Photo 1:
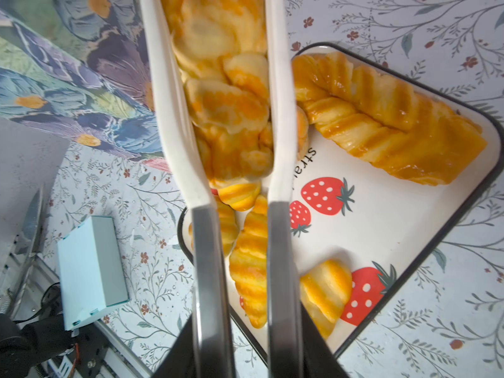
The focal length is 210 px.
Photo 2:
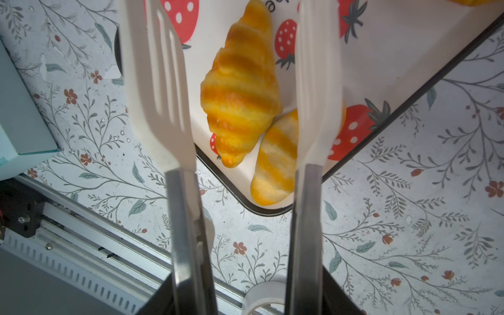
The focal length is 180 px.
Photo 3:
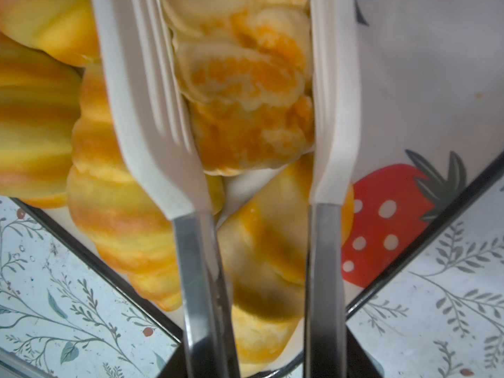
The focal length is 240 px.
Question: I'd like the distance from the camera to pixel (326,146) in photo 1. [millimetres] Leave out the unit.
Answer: 284

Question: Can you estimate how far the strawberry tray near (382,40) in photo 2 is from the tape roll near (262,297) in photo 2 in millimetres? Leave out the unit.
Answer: 300

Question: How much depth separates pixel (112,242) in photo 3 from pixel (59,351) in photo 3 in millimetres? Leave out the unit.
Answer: 124

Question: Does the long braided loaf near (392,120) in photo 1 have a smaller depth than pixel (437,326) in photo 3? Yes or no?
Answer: no

